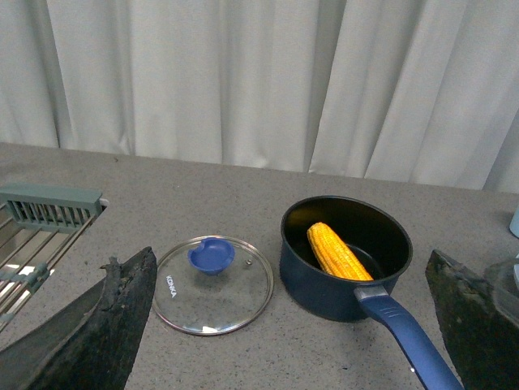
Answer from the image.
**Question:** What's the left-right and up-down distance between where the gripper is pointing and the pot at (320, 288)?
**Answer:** right: 6.2 cm and down: 21.2 cm

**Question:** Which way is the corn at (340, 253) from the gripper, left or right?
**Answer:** right

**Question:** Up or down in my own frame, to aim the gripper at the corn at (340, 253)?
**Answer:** down

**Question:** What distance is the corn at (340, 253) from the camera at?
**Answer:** 42.6 cm

